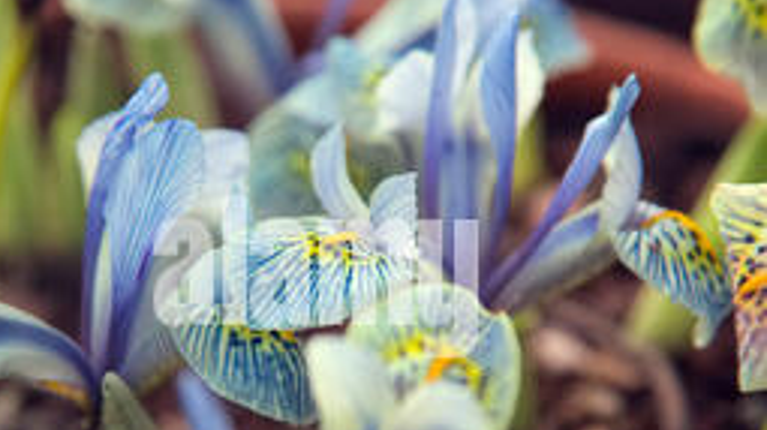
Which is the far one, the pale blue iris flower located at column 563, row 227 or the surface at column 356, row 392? pale blue iris flower located at column 563, row 227
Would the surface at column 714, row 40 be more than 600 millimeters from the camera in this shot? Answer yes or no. No
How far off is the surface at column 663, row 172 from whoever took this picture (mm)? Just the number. 456
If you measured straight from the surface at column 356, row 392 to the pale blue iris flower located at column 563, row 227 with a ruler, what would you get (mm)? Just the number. 61
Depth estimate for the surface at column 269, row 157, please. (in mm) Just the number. 356
